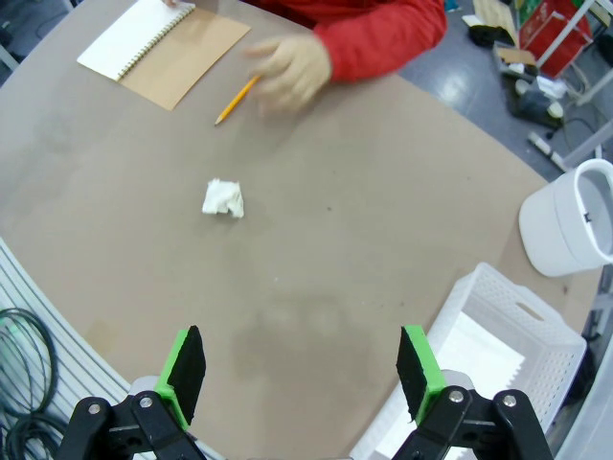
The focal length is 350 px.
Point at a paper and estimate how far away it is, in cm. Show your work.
Location: (224, 196)
Opposite edges: (206, 195), (243, 200)
Size in the image = √((243 − 206)² + (200 − 195)²) = 37 px
True size ≈ 4.8 cm
Distance from the camera = focal length × true size / size in the image = 350 × 4.8 / 37 = 45.4 cm
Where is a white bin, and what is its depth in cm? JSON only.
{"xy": [567, 216], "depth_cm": 33.9}
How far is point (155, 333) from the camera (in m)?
0.406
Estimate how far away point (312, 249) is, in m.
0.436
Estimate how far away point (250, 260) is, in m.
0.431
